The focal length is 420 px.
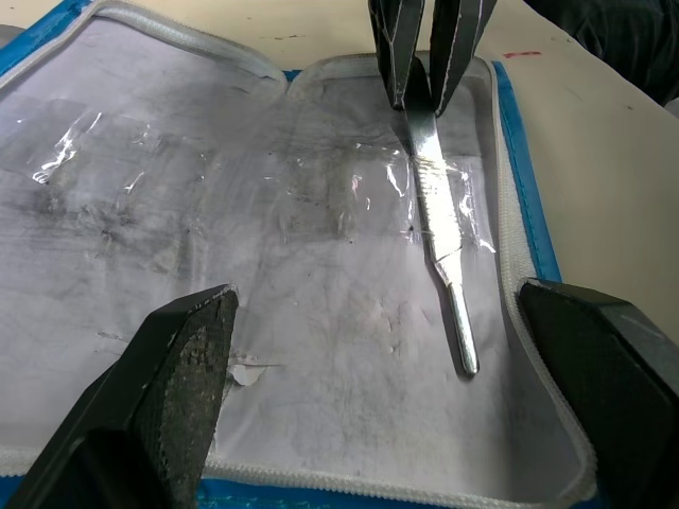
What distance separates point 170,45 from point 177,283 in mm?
120

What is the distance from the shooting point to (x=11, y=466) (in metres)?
0.070

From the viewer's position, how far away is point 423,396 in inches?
3.37

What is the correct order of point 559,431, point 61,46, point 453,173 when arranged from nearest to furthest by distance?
point 559,431 < point 453,173 < point 61,46

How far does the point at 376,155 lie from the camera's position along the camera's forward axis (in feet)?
0.448

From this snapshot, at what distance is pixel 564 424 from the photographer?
77 mm

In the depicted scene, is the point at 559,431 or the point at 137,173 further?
the point at 137,173

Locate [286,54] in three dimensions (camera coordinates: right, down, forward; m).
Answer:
(-0.026, -0.097, 0.201)

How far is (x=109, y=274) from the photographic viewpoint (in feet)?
0.324

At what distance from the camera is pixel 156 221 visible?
0.111 meters

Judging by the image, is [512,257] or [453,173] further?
[453,173]

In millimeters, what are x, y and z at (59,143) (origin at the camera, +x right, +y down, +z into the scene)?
(-84, -33, 123)

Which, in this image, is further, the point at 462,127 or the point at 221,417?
the point at 462,127

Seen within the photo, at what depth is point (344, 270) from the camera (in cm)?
10.6

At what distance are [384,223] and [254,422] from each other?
6.2cm

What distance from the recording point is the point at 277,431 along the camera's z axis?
0.266 ft

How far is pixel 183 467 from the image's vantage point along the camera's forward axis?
6.4 centimetres

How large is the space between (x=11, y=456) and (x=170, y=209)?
65mm

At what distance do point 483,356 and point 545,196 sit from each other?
2.63 inches

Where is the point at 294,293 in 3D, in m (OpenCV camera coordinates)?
(-0.011, 0.010, 0.102)

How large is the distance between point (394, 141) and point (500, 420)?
0.094 meters

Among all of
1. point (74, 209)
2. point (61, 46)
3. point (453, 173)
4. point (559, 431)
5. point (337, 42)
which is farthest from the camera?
point (337, 42)

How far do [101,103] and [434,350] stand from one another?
0.435 feet
